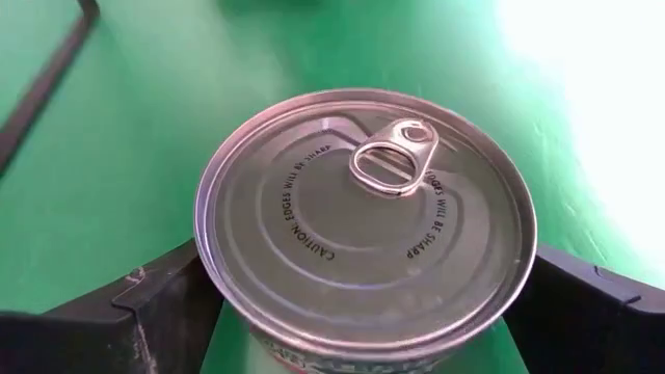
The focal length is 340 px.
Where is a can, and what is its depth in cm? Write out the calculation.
Location: (366, 216)
Opposite edges: (274, 106), (458, 346)
Apparent size = √((458 - 274)² + (346 - 106)²) = 302 px
Physical size ≈ 7.8 cm
Depth = focal length × physical size / apparent size = 340 × 7.8 / 302 = 8.8 cm
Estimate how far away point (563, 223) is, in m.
0.11
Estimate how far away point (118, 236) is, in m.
0.11
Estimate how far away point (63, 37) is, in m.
0.18
